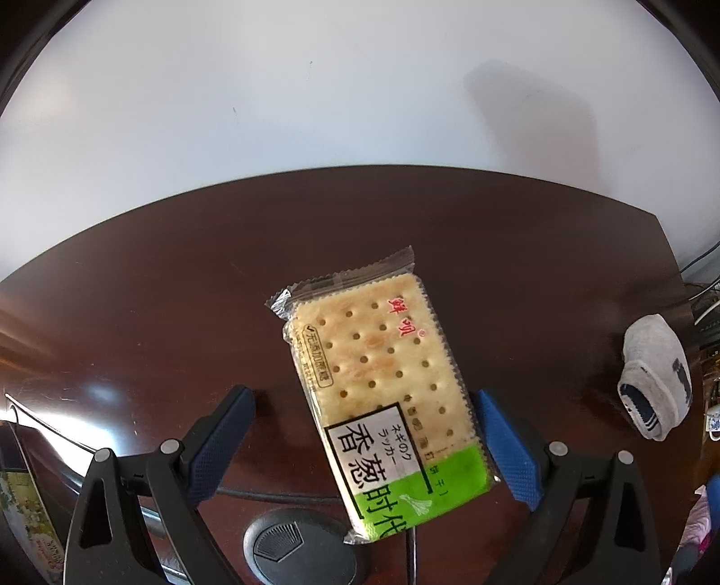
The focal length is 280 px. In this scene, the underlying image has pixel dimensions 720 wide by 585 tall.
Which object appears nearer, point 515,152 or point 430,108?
point 430,108

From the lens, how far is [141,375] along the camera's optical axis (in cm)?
14.1

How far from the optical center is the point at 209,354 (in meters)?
0.147

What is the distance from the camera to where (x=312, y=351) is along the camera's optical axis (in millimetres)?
108

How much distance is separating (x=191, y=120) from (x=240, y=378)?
0.165 metres

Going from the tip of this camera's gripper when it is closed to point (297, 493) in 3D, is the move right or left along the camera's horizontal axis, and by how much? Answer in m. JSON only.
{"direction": "left", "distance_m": 0.032}

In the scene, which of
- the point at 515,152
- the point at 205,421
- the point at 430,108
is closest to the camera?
the point at 205,421

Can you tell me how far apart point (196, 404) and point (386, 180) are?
0.199 metres

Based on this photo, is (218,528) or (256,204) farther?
(256,204)

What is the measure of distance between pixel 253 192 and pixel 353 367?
0.161 metres

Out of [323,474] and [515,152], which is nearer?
[323,474]

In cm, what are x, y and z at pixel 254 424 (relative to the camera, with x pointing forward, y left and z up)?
(13.3, 5.6, -6.2)

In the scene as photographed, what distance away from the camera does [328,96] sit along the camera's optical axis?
0.414 ft

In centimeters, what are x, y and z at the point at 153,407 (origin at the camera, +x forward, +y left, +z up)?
(13.4, 13.2, -6.3)

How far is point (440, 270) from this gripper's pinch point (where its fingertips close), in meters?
0.083

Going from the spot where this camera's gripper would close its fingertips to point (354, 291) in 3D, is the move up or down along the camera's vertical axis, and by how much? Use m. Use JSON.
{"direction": "up", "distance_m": 0.042}

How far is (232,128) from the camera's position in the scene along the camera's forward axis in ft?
0.450

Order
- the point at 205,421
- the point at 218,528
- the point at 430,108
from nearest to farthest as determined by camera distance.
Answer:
the point at 205,421 < the point at 218,528 < the point at 430,108

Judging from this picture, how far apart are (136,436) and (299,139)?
22.7 centimetres

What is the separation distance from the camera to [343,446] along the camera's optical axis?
0.310 feet

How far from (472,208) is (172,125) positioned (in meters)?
0.219

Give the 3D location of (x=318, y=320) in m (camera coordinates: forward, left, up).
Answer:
(0.113, 0.017, -0.005)

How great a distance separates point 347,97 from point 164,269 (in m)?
0.172

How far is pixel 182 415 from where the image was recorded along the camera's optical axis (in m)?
0.133

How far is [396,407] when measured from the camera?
0.101 m

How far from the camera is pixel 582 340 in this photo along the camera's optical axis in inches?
5.73

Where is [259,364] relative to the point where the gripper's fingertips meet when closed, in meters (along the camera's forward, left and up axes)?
(0.015, 0.055, 0.004)
